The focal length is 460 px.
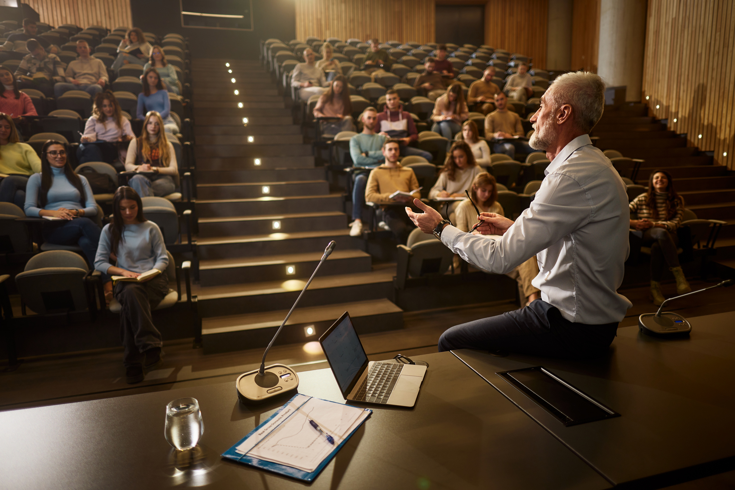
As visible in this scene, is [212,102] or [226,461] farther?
[212,102]

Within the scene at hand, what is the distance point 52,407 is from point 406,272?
2.28 metres

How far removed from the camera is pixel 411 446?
91cm

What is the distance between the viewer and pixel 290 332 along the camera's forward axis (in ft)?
9.15

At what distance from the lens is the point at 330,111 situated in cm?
497

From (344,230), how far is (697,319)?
8.90ft

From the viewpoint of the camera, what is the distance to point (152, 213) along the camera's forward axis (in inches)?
125

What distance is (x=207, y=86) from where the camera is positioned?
678 cm

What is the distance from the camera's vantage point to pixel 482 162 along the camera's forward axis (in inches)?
169

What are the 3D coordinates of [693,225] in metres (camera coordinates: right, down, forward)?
(2.66, -0.16, 3.75)

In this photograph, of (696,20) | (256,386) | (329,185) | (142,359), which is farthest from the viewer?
(696,20)

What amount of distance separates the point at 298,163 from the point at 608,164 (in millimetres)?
3940

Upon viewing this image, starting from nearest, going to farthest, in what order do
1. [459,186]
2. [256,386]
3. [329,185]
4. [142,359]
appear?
1. [256,386]
2. [142,359]
3. [459,186]
4. [329,185]

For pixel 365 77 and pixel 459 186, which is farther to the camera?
pixel 365 77

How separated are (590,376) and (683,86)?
6561 mm

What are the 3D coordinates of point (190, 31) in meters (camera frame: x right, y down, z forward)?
(-3.55, -4.30, 9.24)

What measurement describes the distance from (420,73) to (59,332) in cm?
648

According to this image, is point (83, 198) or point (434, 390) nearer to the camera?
point (434, 390)

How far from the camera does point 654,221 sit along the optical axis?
366 cm

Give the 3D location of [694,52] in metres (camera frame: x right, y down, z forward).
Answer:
(4.16, -2.45, 5.84)

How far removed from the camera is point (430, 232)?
4.12 ft

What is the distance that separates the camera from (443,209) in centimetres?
371

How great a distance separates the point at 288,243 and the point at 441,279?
47.9 inches
